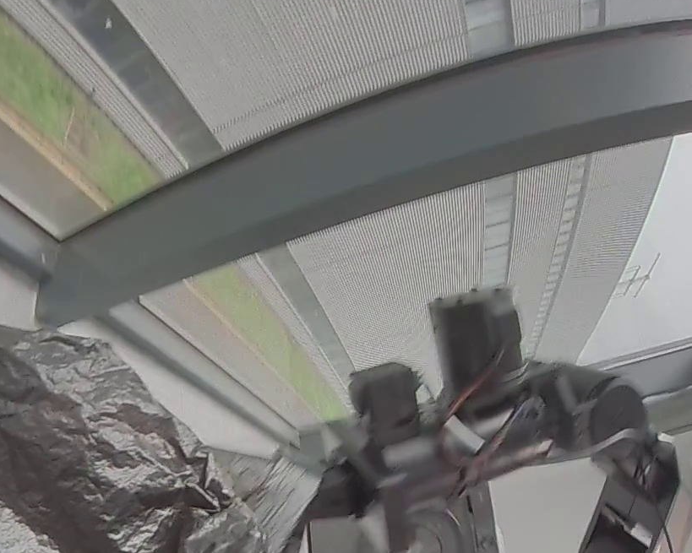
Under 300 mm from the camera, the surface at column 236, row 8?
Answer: Nope
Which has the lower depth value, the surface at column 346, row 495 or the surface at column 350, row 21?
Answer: The surface at column 346, row 495
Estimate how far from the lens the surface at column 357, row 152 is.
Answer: 589 mm
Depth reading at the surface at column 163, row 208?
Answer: 588 mm
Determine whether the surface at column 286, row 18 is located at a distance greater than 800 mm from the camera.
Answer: Nope
